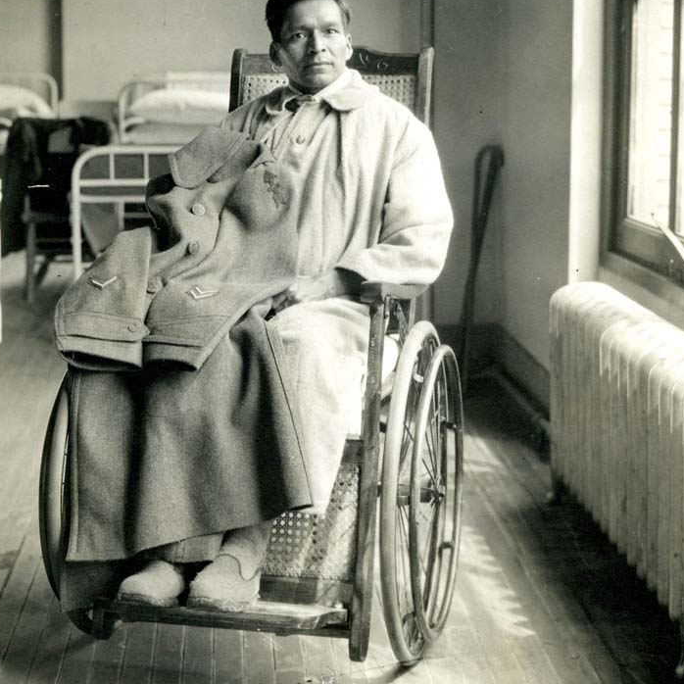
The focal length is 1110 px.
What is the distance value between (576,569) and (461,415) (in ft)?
1.60

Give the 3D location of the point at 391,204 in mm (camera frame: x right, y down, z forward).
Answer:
(107, -298, 2395)

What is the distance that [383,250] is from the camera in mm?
2302

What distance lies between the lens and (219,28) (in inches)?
251

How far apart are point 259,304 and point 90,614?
814mm

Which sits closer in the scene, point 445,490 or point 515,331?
point 445,490

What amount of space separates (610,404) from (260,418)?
0.91 meters

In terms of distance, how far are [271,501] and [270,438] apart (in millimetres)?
113

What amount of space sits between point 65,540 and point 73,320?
399mm

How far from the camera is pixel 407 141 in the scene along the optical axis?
2.47m

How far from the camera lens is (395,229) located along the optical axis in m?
2.36

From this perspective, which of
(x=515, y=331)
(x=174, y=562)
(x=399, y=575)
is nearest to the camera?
(x=174, y=562)

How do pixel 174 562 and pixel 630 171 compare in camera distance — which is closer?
pixel 174 562

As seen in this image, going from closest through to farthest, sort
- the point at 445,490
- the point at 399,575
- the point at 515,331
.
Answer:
the point at 445,490 → the point at 399,575 → the point at 515,331

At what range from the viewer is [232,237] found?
7.37 ft

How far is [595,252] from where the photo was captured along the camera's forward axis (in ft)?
10.9

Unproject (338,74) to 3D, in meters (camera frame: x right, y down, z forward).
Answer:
(-0.01, -0.62, 2.55)

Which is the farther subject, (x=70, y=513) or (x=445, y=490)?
(x=445, y=490)

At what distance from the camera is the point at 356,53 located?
279 centimetres

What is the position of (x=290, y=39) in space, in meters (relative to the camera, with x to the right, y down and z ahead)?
(-0.12, -0.68, 2.48)

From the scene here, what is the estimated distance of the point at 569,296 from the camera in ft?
9.49

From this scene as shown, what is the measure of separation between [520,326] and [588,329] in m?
1.52

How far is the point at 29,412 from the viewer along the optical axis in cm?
395
